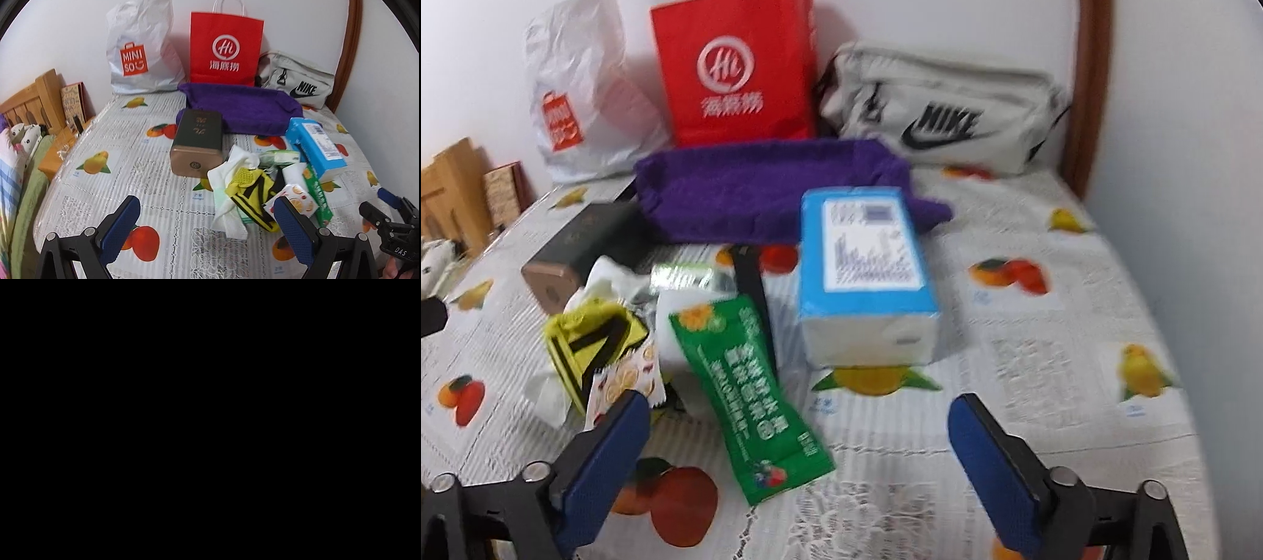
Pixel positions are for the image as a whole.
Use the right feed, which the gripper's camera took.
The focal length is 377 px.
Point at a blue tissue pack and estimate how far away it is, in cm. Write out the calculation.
Position in the image: (864, 272)
Endpoints: (798, 280), (930, 277)
Span in pixels = √((930 - 798)² + (280 - 277)²) = 132 px
Real span ≈ 8.9 cm
Depth = focal length × real span / span in pixels = 377 × 8.9 / 132 = 25.4 cm
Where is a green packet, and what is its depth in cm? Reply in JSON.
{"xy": [755, 399], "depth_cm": 20.9}
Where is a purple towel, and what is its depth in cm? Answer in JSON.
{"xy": [767, 187], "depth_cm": 46.9}
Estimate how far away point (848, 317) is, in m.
0.22
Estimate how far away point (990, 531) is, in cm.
15.8
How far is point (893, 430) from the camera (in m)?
0.22
